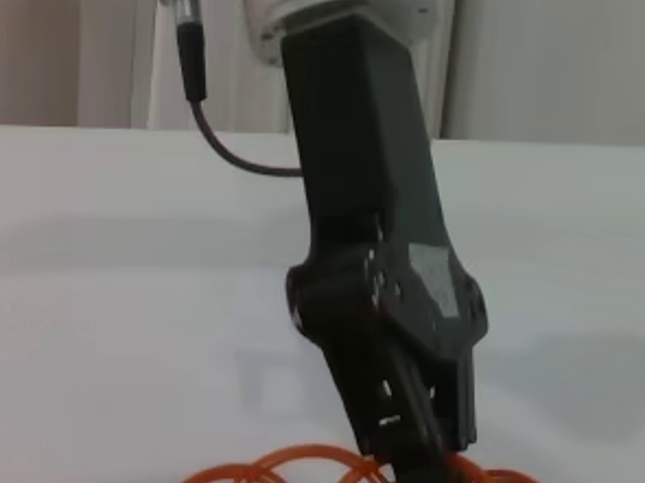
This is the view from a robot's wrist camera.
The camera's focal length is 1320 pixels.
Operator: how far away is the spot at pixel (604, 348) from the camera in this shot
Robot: 553 mm
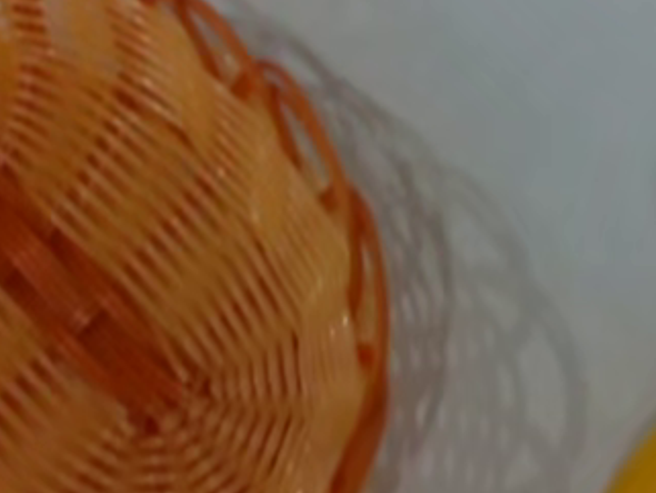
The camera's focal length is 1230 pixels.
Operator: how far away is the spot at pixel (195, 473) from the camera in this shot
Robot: 241 mm
